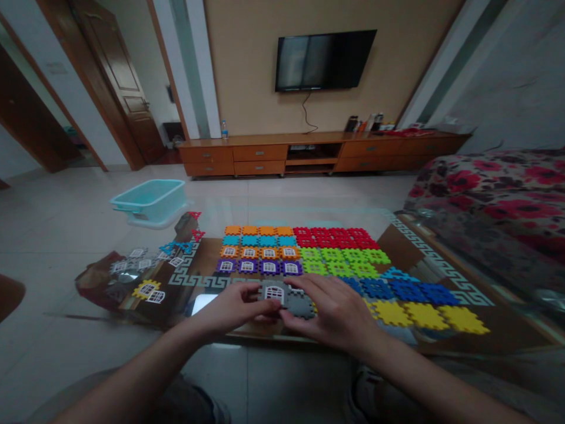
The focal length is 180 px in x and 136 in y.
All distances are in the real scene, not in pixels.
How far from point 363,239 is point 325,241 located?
0.369 ft

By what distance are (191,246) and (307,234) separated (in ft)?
1.197

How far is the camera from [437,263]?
1.876 feet

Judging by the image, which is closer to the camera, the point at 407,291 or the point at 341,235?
the point at 407,291

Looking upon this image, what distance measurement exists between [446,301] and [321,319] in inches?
13.70

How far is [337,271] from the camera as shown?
0.493 meters

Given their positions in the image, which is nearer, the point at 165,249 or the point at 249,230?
the point at 165,249

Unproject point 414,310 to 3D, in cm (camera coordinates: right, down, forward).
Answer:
(24.8, 25.5, 43.0)

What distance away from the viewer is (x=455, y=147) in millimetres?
1889

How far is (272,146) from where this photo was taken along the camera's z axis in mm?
1680

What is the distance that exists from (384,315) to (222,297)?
327 mm

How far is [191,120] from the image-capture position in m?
1.674

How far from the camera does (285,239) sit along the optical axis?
577mm

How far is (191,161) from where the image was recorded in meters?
1.699

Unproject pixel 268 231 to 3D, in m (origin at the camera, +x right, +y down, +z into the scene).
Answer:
(-0.049, 0.084, 0.604)

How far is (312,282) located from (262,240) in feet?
0.951

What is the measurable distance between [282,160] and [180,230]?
54.49 inches

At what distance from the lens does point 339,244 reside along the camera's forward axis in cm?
58.2

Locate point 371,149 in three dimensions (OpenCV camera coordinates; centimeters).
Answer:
(78.5, -75.7, 192.6)

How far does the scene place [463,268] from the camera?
0.707 m

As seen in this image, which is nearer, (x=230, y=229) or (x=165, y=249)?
(x=165, y=249)
